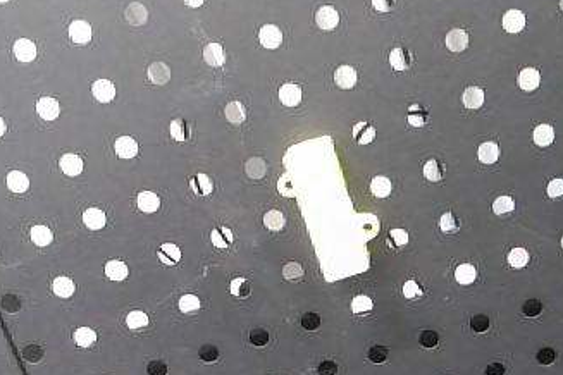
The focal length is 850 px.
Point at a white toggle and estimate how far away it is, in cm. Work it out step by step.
Pixel: (331, 207)
Edge pixels: (296, 142), (363, 273)
Size in pixels = √((363 - 296)² + (273 - 142)²) = 147 px
True size ≈ 3.8 cm
Distance from the camera = focal length · true size / size in pixels = 850 · 3.8 / 147 = 22.0 cm
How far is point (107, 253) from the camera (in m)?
0.24
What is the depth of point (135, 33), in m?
0.22
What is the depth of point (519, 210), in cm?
23.9
